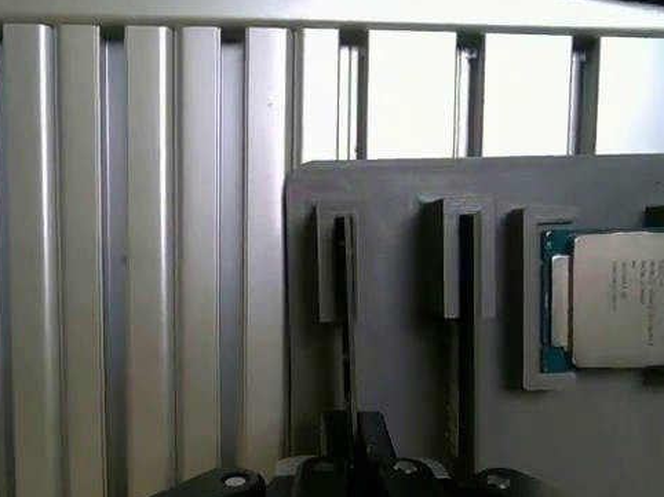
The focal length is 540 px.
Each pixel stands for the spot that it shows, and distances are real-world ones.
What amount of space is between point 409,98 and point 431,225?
4.6 cm

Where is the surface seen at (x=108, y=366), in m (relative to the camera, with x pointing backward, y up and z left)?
(-0.183, -0.041, 0.078)

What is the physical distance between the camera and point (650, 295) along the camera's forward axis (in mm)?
172

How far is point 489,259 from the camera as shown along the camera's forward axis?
0.529 ft

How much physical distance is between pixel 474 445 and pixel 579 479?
0.050 m

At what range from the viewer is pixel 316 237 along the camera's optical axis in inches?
7.20

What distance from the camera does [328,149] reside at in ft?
0.612

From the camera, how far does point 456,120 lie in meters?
0.190

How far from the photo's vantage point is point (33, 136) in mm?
182

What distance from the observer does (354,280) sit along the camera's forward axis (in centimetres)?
16.0

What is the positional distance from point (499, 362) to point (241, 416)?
9.0cm

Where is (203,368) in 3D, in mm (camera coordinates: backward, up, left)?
(-183, -41, 44)

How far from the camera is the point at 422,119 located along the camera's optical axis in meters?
0.189

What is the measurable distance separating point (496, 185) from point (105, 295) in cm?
13.8

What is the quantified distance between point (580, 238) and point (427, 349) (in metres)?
0.059

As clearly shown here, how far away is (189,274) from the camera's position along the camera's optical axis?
0.184m

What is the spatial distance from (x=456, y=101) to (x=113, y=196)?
0.400ft

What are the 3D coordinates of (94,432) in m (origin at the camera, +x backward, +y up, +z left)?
(-0.181, -0.064, 0.083)
